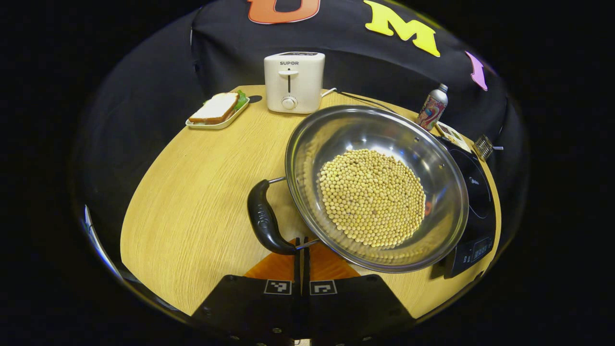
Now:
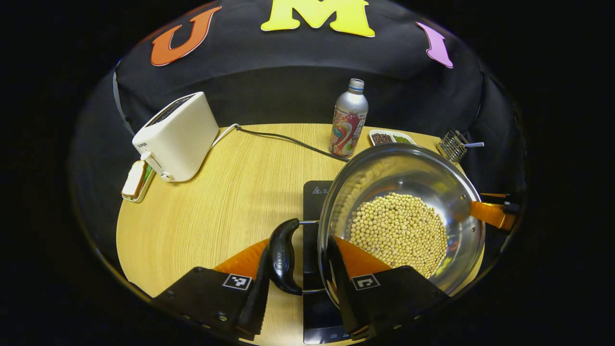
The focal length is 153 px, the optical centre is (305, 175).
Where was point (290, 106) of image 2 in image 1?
[376, 89]
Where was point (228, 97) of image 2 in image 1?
[328, 66]
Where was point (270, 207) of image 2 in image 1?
hidden
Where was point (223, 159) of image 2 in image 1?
hidden
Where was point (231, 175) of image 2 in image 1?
hidden
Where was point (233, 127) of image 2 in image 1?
[333, 90]
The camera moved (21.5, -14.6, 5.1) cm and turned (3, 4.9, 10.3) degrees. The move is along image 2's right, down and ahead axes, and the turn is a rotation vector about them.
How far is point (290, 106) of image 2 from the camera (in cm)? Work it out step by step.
In image 1: (376, 89)
Lens distortion: too large to triangulate
Estimated depth ≈ 45.8 cm
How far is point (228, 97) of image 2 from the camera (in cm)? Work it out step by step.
In image 1: (328, 66)
Lens distortion: too large to triangulate
Estimated depth ≈ 39.6 cm
